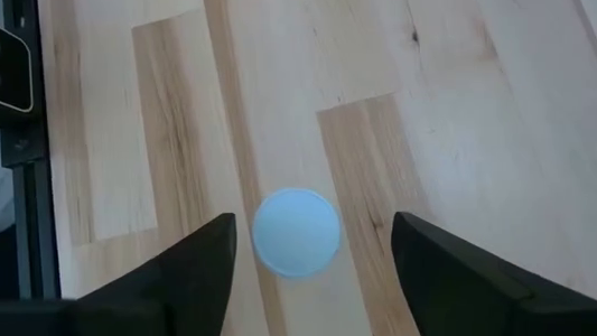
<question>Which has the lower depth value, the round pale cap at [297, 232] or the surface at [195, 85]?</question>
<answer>round pale cap at [297, 232]</answer>
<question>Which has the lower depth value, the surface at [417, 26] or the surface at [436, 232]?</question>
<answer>surface at [436, 232]</answer>
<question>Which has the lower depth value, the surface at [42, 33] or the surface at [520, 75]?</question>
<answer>surface at [520, 75]</answer>
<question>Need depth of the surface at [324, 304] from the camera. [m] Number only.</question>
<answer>0.165</answer>
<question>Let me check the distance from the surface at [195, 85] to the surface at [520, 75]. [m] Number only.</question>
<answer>0.157</answer>
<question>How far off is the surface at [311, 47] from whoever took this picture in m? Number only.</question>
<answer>0.184</answer>
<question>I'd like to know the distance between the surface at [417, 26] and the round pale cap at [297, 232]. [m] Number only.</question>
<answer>0.128</answer>
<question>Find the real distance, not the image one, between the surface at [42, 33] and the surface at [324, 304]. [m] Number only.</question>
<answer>0.217</answer>
